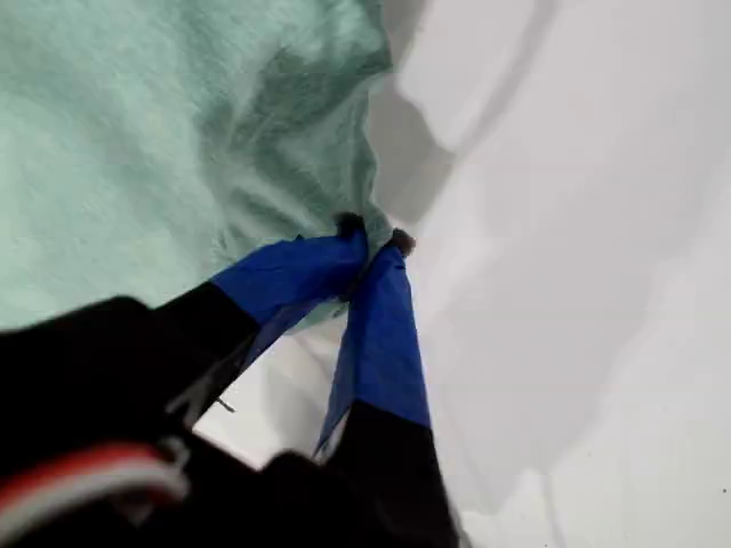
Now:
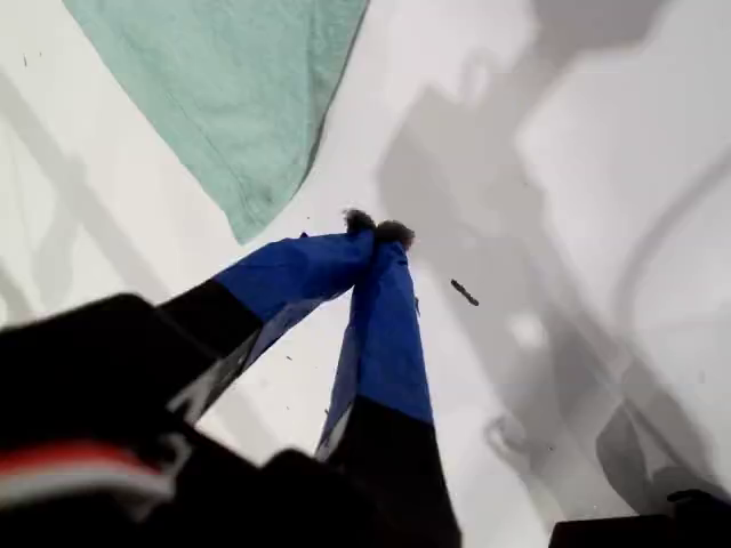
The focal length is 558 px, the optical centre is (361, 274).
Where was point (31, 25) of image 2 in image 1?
out of view
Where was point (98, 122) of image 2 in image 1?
out of view
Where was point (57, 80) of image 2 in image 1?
out of view
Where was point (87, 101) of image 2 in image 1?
out of view
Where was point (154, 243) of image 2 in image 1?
out of view
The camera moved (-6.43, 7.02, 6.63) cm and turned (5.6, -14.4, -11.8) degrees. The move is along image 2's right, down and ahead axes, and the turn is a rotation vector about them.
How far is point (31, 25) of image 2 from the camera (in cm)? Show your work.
Match in image 1: out of view, so can't triangulate
Depth by eye ≈ 35.9 cm
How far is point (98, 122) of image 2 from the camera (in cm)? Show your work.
Match in image 1: out of view, so can't triangulate
Depth by eye ≈ 34.8 cm
